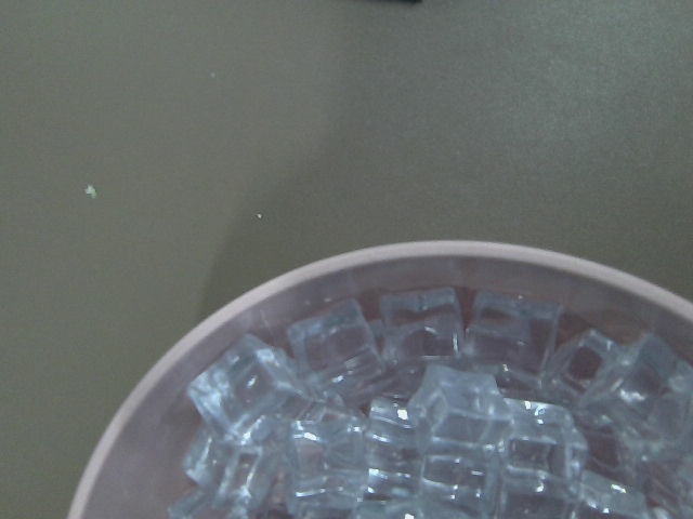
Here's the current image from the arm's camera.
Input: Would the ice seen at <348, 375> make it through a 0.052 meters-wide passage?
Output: Yep
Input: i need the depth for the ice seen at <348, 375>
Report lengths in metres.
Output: About 0.169 meters
